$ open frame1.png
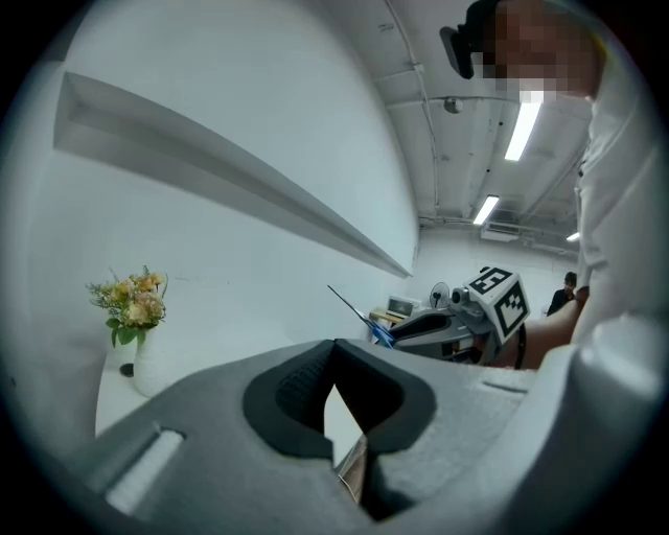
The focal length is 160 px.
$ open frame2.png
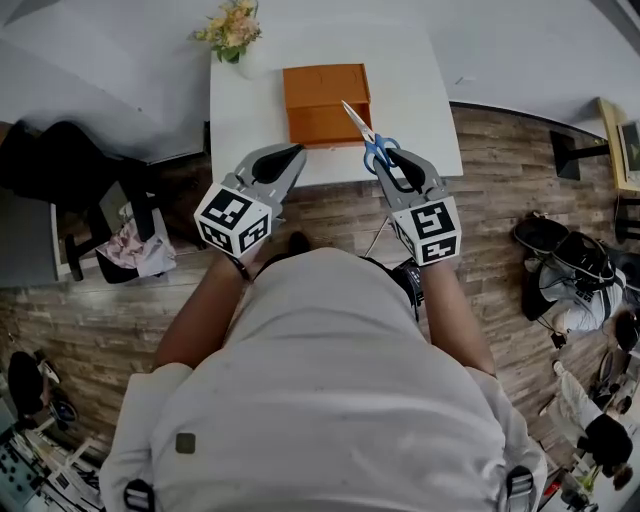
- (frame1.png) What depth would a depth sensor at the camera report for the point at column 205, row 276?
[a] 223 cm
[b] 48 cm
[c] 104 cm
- [b] 48 cm
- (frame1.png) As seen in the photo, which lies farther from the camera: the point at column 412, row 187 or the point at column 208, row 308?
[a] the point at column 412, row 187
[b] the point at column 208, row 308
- [a] the point at column 412, row 187
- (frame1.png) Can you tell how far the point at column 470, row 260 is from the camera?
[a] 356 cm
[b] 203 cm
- [a] 356 cm
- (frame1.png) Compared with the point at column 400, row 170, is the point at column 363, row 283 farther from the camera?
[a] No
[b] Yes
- [a] No
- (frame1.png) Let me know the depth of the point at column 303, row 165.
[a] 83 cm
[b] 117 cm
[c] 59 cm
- [c] 59 cm
